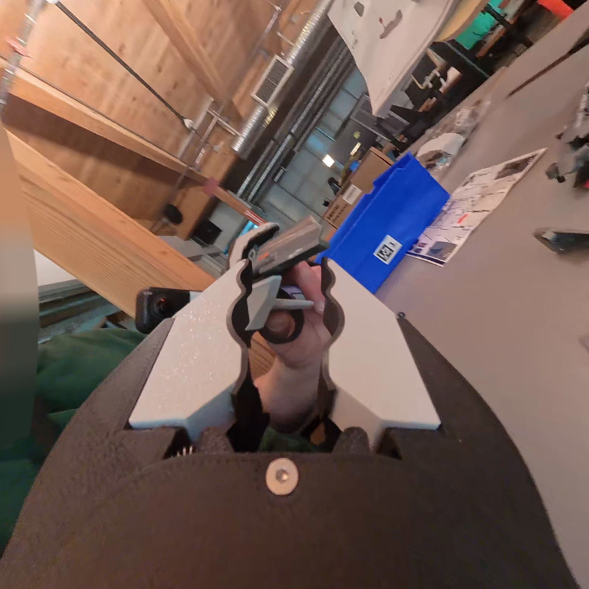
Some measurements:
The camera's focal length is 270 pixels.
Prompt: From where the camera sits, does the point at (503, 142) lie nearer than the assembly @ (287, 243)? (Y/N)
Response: N

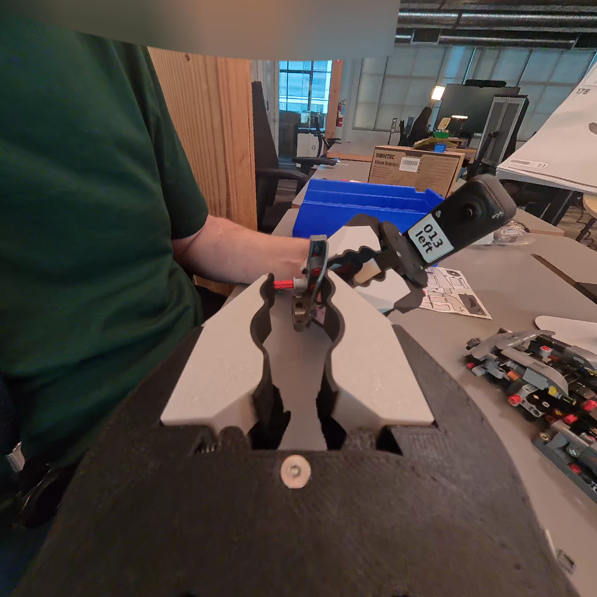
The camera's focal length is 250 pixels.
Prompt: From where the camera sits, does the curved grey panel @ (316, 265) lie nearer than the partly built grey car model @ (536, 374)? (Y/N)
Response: Y

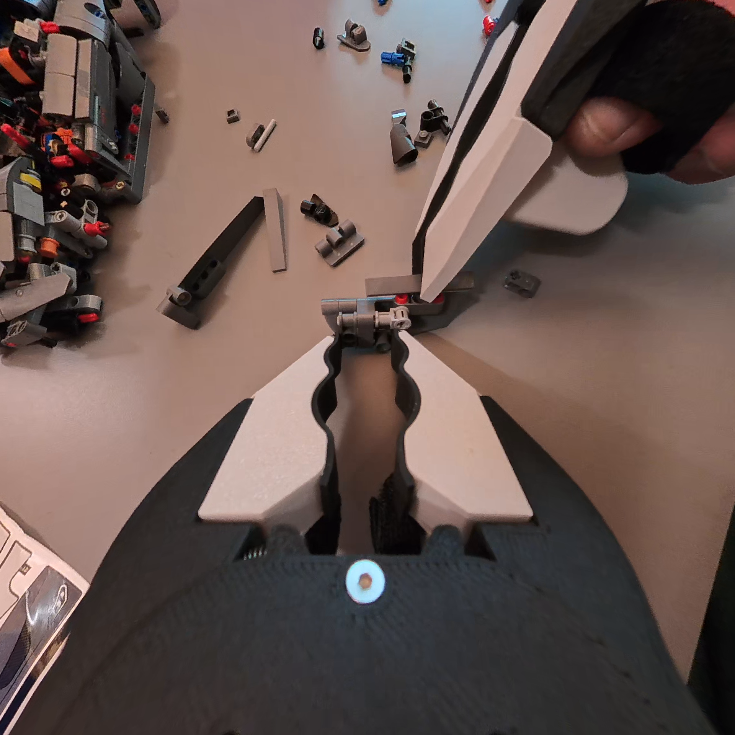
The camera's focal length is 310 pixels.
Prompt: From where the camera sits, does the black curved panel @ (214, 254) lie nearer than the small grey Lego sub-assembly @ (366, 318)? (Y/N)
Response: N

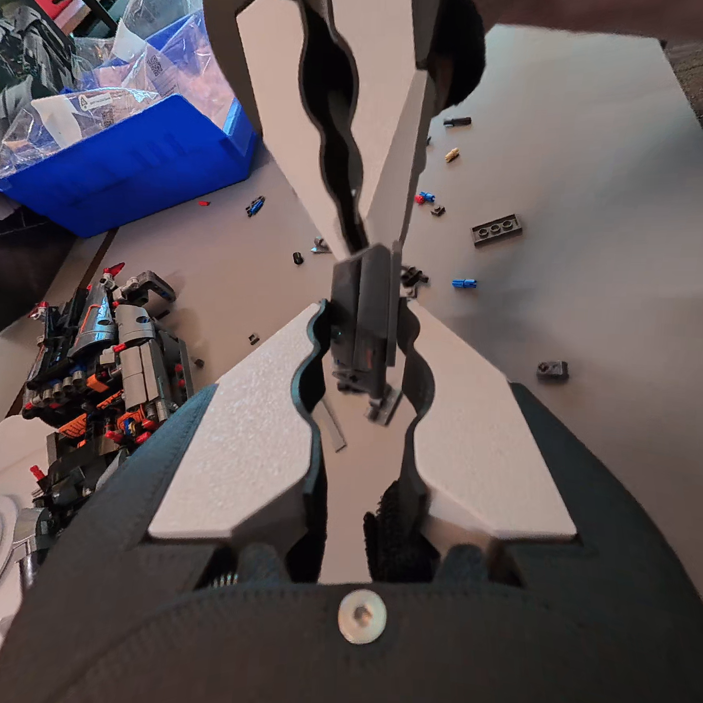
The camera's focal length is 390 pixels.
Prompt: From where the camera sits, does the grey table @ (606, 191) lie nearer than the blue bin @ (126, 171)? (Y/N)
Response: Y

